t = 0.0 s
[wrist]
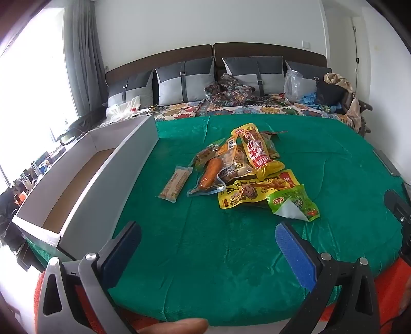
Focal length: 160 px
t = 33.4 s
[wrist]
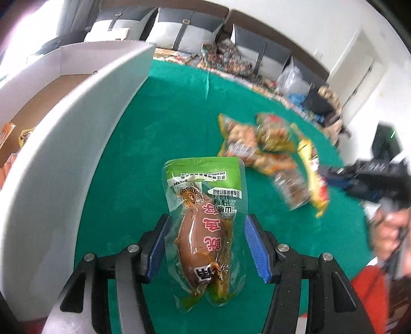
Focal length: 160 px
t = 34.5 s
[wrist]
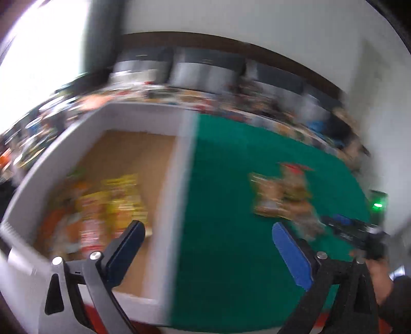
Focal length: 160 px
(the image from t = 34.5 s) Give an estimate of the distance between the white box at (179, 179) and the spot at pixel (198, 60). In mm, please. Roughly 1312 mm.
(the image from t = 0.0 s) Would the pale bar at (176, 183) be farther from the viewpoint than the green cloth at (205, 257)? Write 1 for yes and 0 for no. 1
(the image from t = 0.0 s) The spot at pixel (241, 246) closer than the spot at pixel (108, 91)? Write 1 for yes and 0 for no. 1
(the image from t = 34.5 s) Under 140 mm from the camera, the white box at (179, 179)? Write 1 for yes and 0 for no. 0
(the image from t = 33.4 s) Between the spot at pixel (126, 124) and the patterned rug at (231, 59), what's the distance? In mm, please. About 996 mm, straight-line.
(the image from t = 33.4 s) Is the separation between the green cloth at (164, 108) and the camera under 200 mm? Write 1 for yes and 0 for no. 0
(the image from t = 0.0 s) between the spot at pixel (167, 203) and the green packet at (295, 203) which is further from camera The spot at pixel (167, 203) is more distant.
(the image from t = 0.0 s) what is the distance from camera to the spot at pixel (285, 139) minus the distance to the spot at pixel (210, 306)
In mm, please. About 300 mm further away.
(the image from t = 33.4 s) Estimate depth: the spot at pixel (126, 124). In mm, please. That's 207 mm.
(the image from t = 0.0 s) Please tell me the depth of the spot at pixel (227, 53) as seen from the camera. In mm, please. It's roughly 1167 mm from the lens.
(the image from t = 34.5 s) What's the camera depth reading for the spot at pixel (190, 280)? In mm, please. Looks like 208 mm.
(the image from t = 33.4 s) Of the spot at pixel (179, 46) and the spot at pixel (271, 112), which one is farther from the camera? Looks like the spot at pixel (179, 46).
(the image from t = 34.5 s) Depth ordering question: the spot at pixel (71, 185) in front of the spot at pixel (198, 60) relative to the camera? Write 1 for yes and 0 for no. 1
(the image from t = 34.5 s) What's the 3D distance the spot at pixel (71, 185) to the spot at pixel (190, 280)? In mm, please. About 325 mm.
